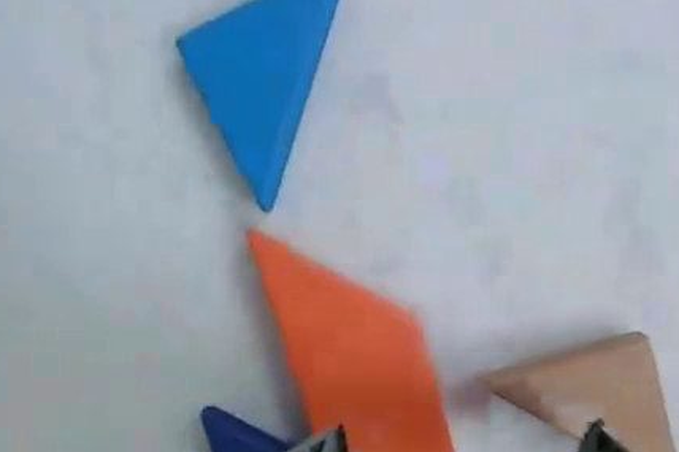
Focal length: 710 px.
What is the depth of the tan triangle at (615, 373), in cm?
13.6
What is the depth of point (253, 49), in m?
0.126
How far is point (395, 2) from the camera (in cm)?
13.4
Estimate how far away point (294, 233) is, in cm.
13.8
